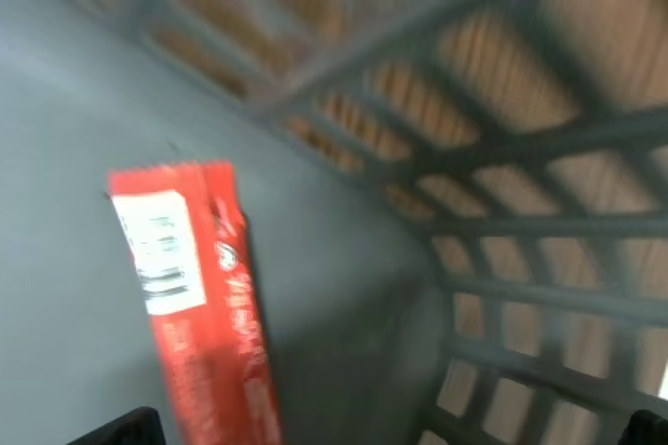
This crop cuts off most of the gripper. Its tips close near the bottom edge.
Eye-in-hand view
Operator: Compute the distance along the gripper's forward axis from the finger tips to the red snack packet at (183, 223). Give it in cm. A rough figure will do. Number only.
Robot: 6
Operator: What direction, left or right, puts the gripper in line with the red snack packet?
Robot: left
Operator: In the wrist cam, what up/down offset separates the end effector's pointing axis from the white barcode label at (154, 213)? Give it in cm. A rough figure will do.
Robot: up by 3
Operator: Where's the white barcode label relative to the claw, left or right?
Robot: left
